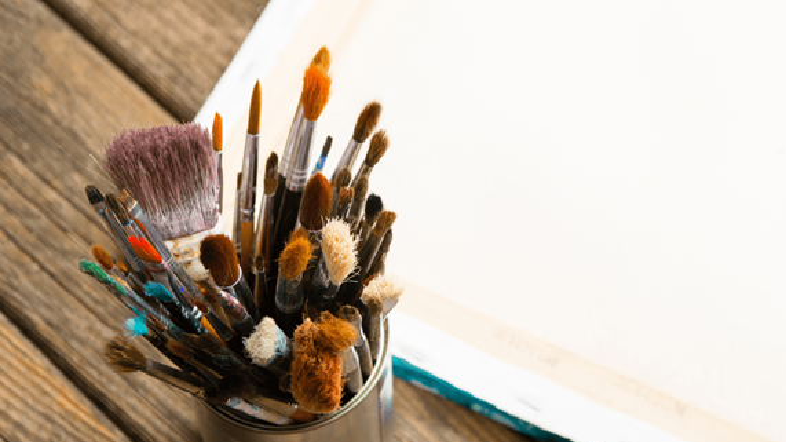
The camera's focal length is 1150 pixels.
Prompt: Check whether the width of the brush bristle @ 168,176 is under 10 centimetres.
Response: yep

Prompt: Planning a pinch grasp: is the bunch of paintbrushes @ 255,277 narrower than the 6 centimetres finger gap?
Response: nope

